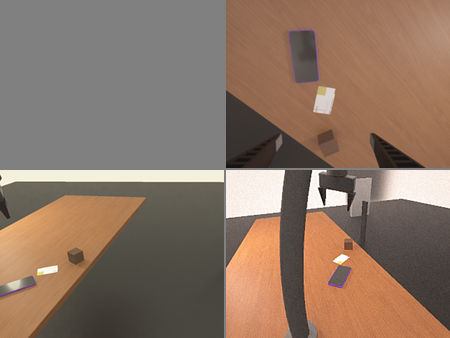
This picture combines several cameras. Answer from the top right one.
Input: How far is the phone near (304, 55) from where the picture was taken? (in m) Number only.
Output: 0.405
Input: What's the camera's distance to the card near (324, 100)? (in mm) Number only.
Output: 461
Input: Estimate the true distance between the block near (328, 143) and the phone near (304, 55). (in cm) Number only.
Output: 26.4
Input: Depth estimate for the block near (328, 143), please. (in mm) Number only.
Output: 449
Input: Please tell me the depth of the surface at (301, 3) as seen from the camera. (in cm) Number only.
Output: 37.5
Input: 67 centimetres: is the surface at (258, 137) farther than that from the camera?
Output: yep
